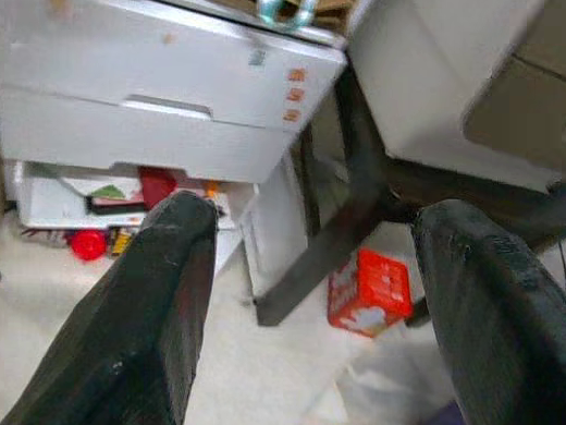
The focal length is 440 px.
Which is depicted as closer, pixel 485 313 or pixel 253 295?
pixel 485 313

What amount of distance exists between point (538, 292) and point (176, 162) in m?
0.66

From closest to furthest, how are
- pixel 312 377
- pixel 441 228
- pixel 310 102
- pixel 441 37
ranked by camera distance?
pixel 441 228 < pixel 441 37 < pixel 310 102 < pixel 312 377

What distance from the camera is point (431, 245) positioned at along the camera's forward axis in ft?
0.31

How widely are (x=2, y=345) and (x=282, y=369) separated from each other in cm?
44.1

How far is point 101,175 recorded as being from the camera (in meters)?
0.78

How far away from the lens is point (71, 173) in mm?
751

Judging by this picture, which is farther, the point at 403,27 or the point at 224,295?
the point at 224,295

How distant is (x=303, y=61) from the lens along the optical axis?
536 millimetres

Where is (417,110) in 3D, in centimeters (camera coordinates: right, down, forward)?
(14.9, -11.3, 49.0)

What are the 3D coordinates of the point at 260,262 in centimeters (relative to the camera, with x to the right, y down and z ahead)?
(-4.3, 9.4, 84.8)

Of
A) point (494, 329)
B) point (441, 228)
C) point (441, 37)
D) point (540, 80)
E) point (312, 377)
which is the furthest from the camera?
point (312, 377)

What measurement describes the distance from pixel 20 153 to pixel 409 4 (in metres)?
0.54

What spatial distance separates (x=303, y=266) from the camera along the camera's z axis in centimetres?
70.7

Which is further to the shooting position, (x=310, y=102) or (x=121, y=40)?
(x=310, y=102)

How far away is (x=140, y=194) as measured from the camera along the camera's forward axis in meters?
0.80

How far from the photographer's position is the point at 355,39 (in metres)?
0.59

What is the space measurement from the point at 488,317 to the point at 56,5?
0.49m

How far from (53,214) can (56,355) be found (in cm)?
75.4

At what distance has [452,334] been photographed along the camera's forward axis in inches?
3.36

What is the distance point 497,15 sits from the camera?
39.4 cm

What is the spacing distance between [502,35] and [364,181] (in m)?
0.23

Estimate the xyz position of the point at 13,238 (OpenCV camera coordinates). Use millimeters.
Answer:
(-437, 41, 723)
